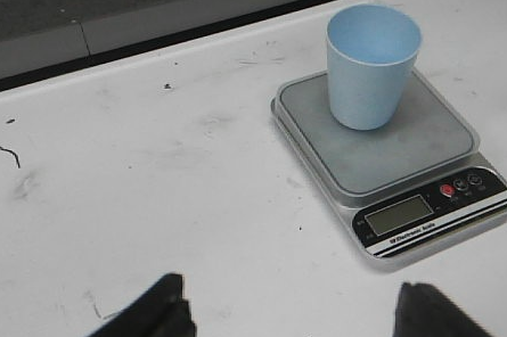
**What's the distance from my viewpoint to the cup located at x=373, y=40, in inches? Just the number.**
19

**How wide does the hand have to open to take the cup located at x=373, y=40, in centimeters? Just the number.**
7

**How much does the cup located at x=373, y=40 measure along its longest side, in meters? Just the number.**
0.10

